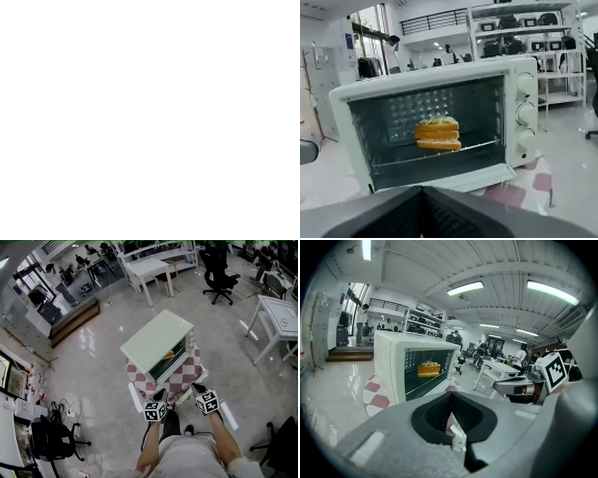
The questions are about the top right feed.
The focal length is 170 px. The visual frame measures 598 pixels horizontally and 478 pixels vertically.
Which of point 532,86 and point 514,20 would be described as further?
point 514,20

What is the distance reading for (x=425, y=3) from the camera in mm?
4270

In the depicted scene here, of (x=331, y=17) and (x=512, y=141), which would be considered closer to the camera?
(x=512, y=141)

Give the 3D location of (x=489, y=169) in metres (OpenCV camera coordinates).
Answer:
(0.095, 0.120, 0.389)

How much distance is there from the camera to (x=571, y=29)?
8.049 ft

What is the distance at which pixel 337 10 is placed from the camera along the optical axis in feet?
9.21

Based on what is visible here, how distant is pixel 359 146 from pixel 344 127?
0.05 metres

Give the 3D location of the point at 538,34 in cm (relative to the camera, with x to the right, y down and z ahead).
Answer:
(161.6, -142.9, 259.1)

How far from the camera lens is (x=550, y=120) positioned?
100.82 inches

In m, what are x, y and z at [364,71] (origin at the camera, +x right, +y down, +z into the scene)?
(-2.422, -1.369, 4.296)

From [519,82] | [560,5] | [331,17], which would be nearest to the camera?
[519,82]

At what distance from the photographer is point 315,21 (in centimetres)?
262.1

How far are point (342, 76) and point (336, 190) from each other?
9.595 feet

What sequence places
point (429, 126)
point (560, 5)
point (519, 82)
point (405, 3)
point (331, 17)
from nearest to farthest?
point (519, 82)
point (429, 126)
point (560, 5)
point (331, 17)
point (405, 3)

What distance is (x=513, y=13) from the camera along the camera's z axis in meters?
2.61

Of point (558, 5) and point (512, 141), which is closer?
point (512, 141)

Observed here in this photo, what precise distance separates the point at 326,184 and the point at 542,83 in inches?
146.14

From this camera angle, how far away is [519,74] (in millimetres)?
326

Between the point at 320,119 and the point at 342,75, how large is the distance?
4.364 ft

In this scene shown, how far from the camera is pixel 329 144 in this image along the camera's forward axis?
263.1cm

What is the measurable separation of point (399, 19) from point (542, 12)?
392.0cm

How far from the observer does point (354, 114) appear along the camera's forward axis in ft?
0.95

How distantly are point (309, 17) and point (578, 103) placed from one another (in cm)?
595.7
